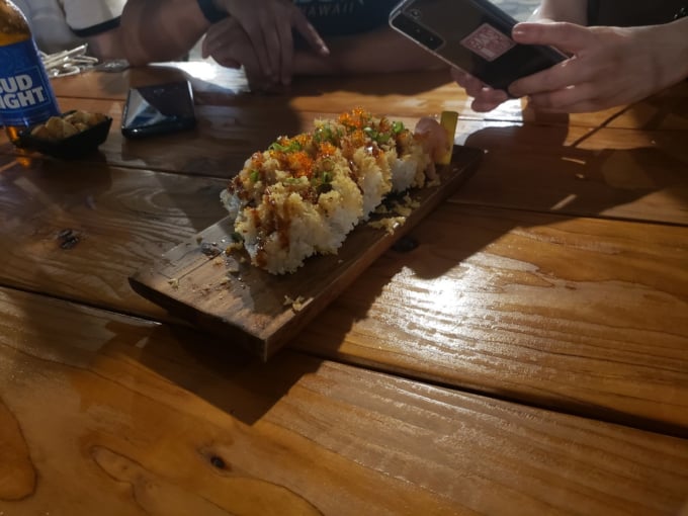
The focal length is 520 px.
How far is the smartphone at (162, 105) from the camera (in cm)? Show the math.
Edge pixels: (122, 115), (194, 103)
Actual size across the view ≈ 9.1 cm
Apparent size = √((194 − 122)² + (115 − 103)²) = 73 px
Distance from the camera = focal length × actual size / apparent size = 520 × 9.1 / 73 = 64.8 cm
